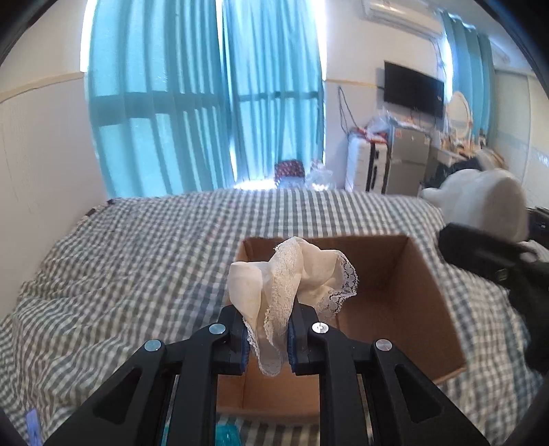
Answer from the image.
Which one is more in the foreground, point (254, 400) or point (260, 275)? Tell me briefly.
Point (260, 275), I think.
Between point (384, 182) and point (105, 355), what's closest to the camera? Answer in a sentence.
Point (105, 355) is nearer.
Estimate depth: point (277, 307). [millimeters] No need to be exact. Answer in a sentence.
It's 89 mm away.
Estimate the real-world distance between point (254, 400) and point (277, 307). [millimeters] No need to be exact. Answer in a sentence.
That's roughly 177 mm.
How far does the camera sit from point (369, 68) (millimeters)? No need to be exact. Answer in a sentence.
The depth is 1344 mm.
